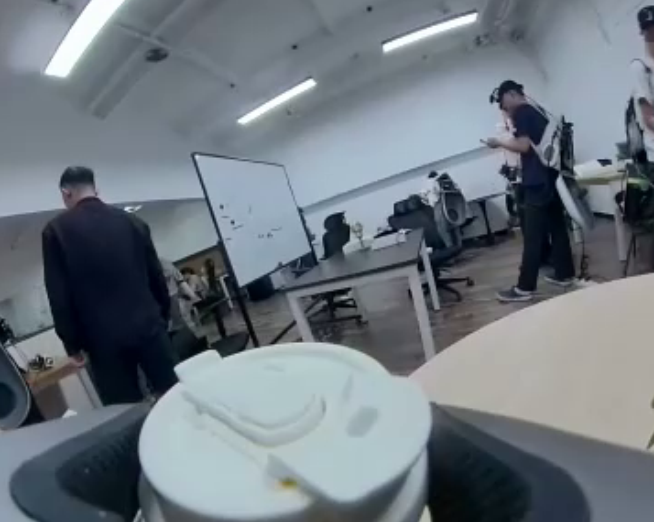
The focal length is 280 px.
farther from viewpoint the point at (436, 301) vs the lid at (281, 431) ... the point at (436, 301)
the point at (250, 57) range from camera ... 9.7 ft
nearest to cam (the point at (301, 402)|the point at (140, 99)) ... the point at (301, 402)
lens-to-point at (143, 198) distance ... 10.1 ft
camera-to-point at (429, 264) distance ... 7.8 ft
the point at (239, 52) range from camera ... 9.1 ft
